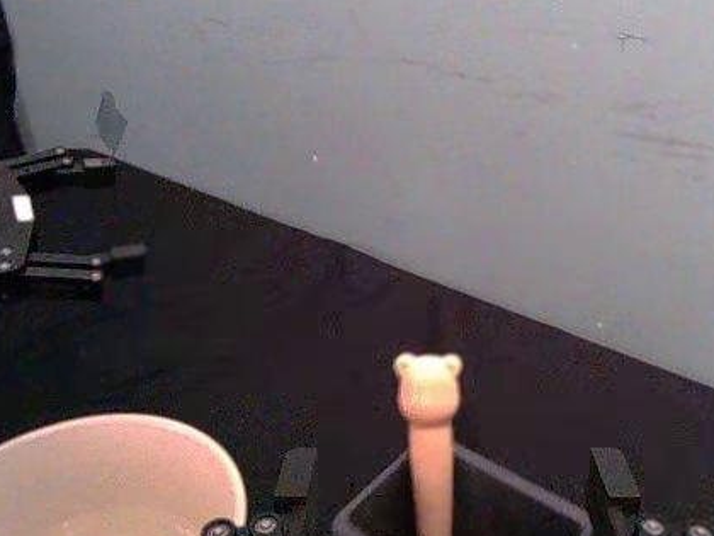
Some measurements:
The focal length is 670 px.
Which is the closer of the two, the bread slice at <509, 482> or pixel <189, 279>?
Not in the image.
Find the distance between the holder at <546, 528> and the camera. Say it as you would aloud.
Eight inches.
